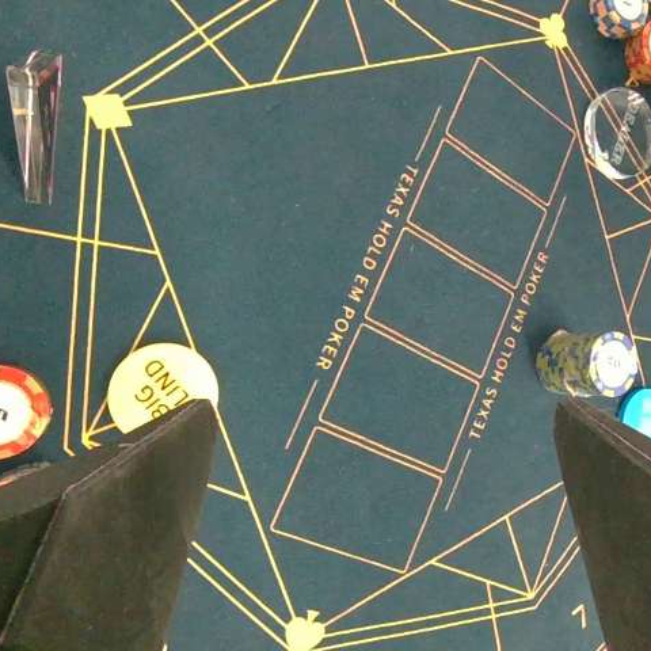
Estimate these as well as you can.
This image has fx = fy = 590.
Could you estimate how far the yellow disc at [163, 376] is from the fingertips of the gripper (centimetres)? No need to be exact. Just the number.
17
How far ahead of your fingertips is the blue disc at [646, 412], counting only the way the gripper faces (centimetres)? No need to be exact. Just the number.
14
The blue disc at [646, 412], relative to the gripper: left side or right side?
right
